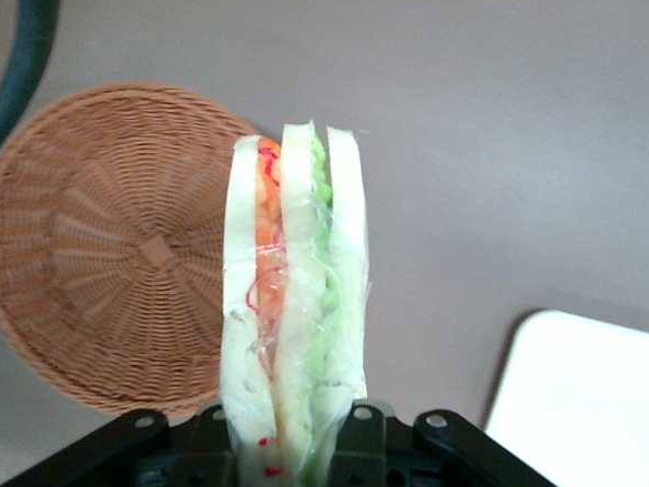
depth reading for the spot at <600, 59>: 37.7 centimetres
camera depth of the spot at <183, 26>: 39.7 centimetres
depth at the spot at <75, 210>: 41.1 centimetres
estimated 3D distance, the spot at <564, 200> to the spot at <616, 40>: 14.7 centimetres
estimated depth of the spot at <82, 254>: 41.6 centimetres
range to the spot at <564, 200>: 39.5 centimetres
